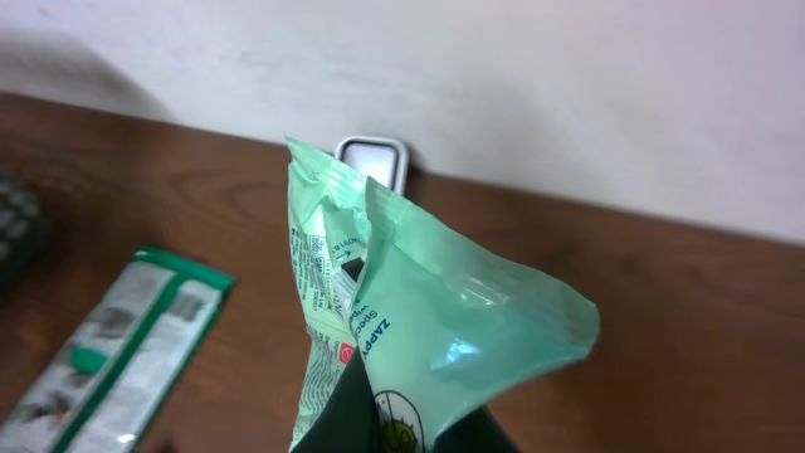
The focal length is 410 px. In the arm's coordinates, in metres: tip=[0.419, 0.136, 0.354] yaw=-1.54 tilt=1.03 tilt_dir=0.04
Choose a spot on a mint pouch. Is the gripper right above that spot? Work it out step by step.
Mint pouch: at (415, 316)
Where the gripper would land: (397, 374)
Gap right in the image ≈ 0.004 m
Gap up in the image ≈ 0.005 m
Image right, in the arm's axes = (cos(yaw), sin(yaw)) = (cos(-1.54), sin(-1.54)) = (0.031, -1.000)
Image up, in the arm's axes = (-sin(yaw), cos(yaw)) = (1.000, 0.031)
Move = gap right × image right + gap up × image up = 0.004 × (0.031, -1.000) + 0.005 × (1.000, 0.031) = (0.005, -0.004) m
Goal = tip + move = (0.419, 0.136) + (0.005, -0.004) = (0.424, 0.132) m
Length of the move = √(0.005² + (-0.004)²) = 0.006 m
Lined up (within 0.02 m)? 0.006 < 0.02, so yes
